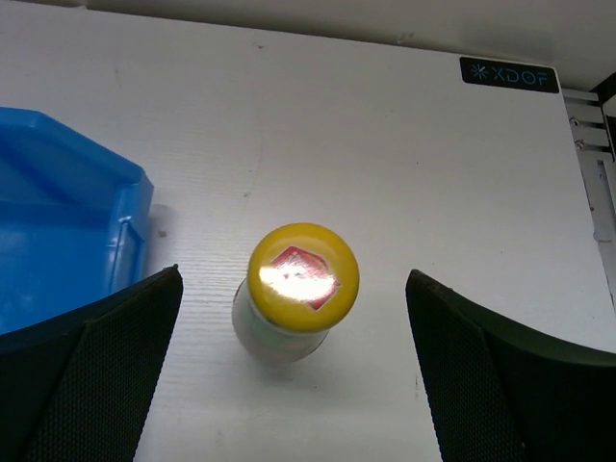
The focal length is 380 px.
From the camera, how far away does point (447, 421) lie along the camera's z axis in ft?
0.348

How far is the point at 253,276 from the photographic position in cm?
10.5

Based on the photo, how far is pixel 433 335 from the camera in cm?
11.7

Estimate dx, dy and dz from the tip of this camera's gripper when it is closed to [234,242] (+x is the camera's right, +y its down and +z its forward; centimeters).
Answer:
(-5.3, -1.2, 15.2)

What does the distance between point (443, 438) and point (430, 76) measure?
1.189 ft

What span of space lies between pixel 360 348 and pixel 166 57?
1.017 ft

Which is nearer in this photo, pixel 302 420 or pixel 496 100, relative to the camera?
pixel 302 420

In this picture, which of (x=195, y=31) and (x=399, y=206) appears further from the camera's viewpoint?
(x=195, y=31)

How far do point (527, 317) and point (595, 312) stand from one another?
0.066 m

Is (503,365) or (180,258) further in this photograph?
(180,258)

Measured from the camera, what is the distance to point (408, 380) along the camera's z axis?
0.286m

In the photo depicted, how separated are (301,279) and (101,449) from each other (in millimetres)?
66

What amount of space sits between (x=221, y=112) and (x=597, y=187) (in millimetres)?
378

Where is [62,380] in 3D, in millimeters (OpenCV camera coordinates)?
(-52, 31, 79)

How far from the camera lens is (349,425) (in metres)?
0.270

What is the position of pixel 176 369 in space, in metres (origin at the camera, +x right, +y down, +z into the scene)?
(-0.094, 0.094, 0.267)

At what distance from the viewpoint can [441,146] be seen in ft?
1.170

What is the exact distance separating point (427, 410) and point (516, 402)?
237mm

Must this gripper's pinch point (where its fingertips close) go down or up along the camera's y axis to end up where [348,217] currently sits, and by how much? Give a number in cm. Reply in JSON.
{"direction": "up", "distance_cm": 3.3}

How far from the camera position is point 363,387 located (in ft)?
0.918

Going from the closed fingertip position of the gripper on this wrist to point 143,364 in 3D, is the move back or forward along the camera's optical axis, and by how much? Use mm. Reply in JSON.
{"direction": "back", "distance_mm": 32}

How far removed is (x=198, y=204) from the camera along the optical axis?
30.7cm

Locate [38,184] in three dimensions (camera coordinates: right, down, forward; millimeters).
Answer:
(-182, -36, 252)

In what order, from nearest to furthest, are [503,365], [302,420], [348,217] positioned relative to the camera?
[503,365] → [302,420] → [348,217]

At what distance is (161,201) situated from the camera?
303mm

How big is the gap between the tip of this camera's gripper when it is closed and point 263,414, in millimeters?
161

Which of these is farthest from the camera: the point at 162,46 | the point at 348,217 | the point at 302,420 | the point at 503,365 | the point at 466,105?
the point at 466,105
